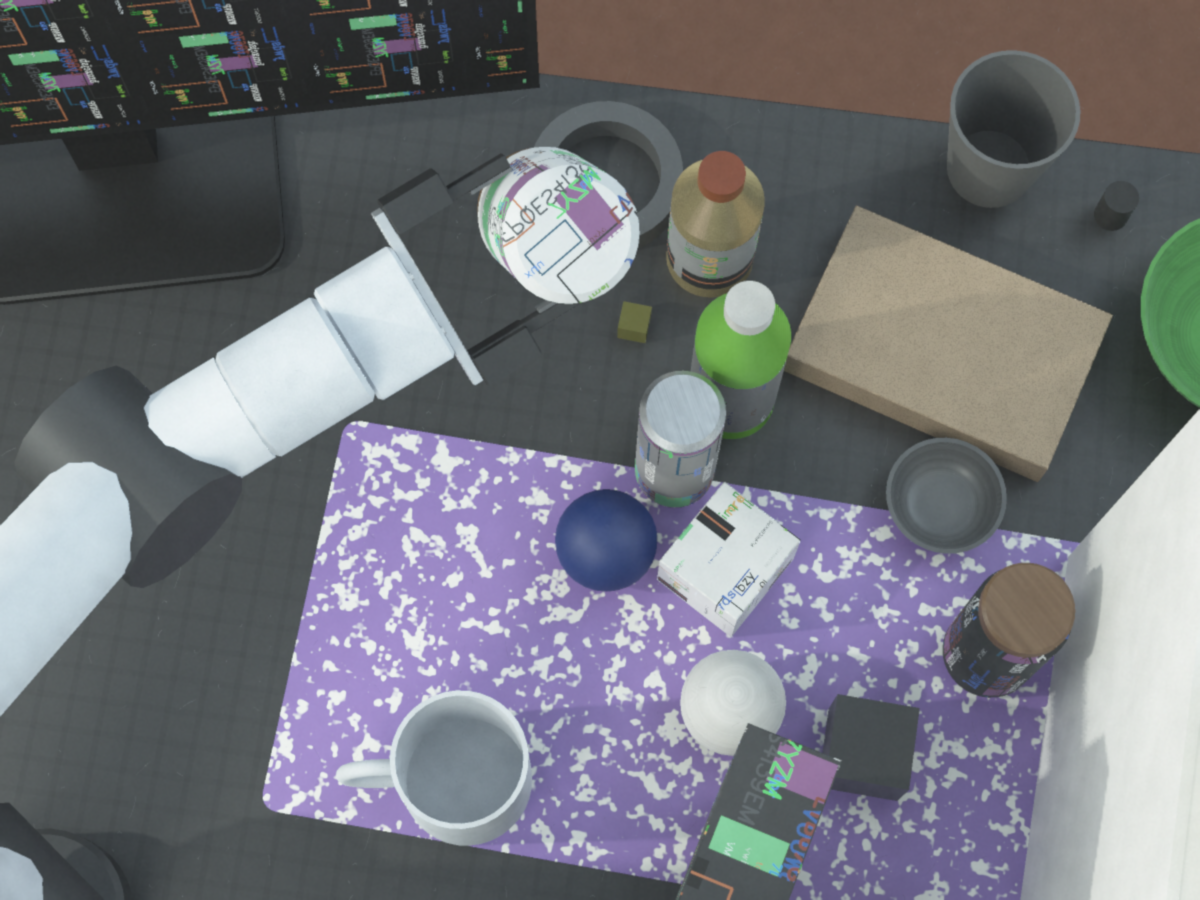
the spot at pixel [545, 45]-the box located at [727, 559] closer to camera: box located at [727, 559]
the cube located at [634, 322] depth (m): 1.4
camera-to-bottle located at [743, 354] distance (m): 1.3
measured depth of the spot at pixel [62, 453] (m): 1.1
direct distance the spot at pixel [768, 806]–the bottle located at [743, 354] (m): 0.3
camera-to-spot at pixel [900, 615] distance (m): 1.4
